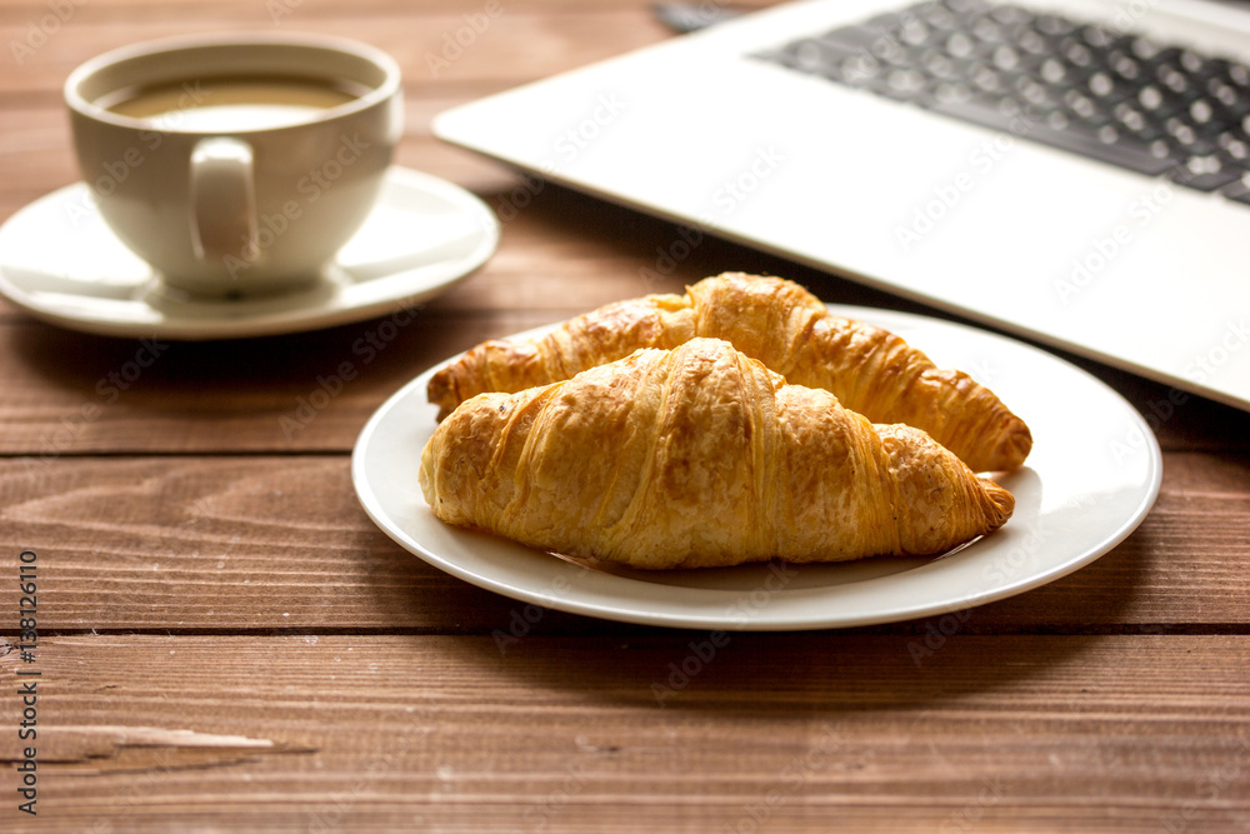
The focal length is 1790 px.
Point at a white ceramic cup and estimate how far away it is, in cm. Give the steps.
Position in the image: (235, 153)
Endpoints: (78, 160), (398, 140)
Apparent span = sqrt((398 - 78)^2 + (160 - 140)^2) = 321 px
True span: about 10.0 cm
Depth = focal length * true span / apparent span = 1790 * 10.0 / 321 = 55.8 cm
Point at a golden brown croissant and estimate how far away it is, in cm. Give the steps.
Position in the image: (774, 343)
Endpoints: (439, 373), (1024, 423)
Apparent span = sqrt((1024 - 439)^2 + (423 - 373)^2) = 587 px
True span: about 15.3 cm
Depth = focal length * true span / apparent span = 1790 * 15.3 / 587 = 46.7 cm
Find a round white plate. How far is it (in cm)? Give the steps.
Position in the image: (1020, 557)
Endpoints: (401, 544), (1158, 482)
Apparent span = sqrt((1158 - 401)^2 + (544 - 482)^2) = 760 px
True span: about 18.0 cm
Depth = focal length * true span / apparent span = 1790 * 18.0 / 760 = 42.4 cm
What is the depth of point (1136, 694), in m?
0.401
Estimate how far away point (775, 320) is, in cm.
46.9
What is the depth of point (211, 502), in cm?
48.1
